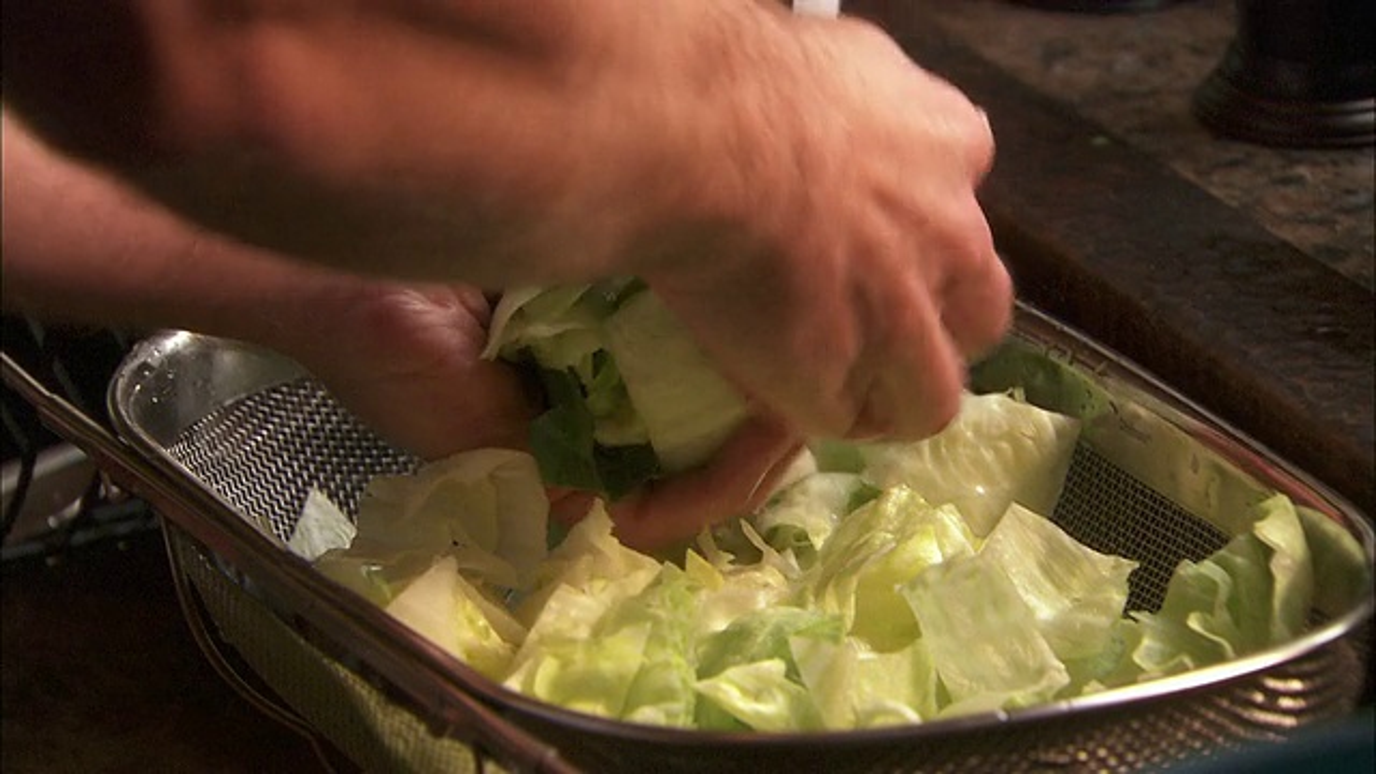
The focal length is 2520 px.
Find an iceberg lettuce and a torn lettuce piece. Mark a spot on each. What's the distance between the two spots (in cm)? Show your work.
Iceberg lettuce: pixel (981, 459), depth ≈ 68.5 cm
Torn lettuce piece: pixel (613, 385), depth ≈ 62.4 cm
Offset across the image ≈ 10.0 cm
Depth offset = 68.5 - 62.4 = 6.1 cm
Distance = √(offset across the image² + depth offset²) = √(10.0² + 6.1²) = 11.7 cm
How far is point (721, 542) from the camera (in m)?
0.67
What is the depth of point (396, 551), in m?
0.64
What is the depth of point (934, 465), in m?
0.69
